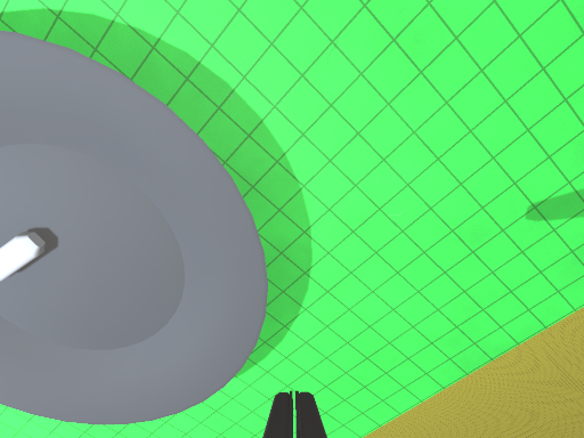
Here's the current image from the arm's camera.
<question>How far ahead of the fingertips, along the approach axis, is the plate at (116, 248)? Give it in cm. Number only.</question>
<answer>10.8</answer>
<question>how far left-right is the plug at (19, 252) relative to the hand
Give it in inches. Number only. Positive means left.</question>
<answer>6.6</answer>
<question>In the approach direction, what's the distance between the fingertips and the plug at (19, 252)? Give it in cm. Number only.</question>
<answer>10.0</answer>
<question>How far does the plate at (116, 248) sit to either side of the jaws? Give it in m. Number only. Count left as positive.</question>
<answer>0.112</answer>
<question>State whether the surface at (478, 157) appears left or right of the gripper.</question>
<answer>right</answer>
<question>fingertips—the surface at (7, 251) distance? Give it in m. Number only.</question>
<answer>0.202</answer>
